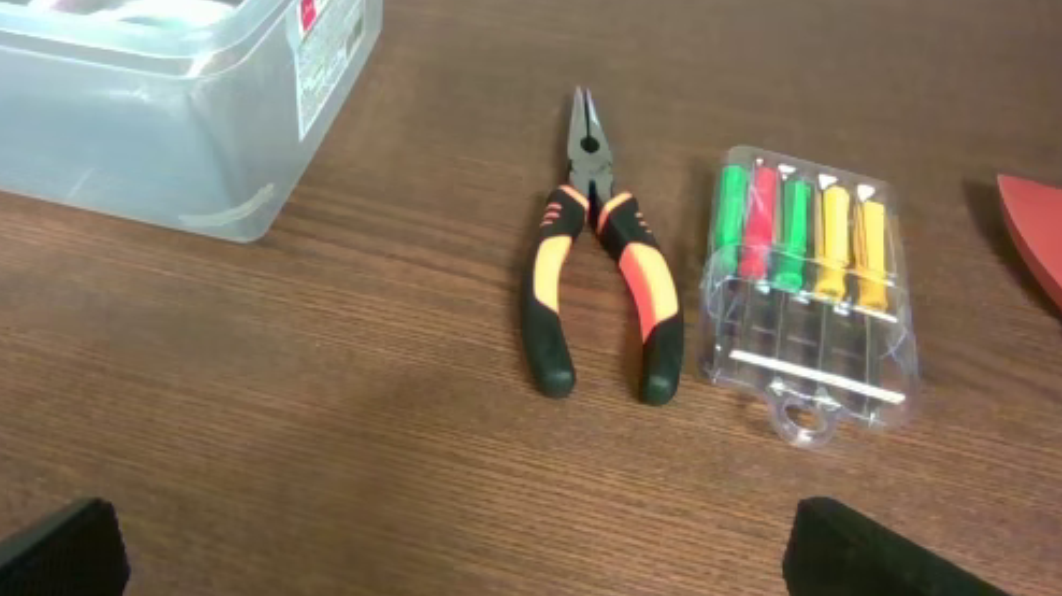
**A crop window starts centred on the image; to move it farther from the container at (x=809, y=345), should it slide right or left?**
Left.

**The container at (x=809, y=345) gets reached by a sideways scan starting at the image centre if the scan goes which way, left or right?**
Right.

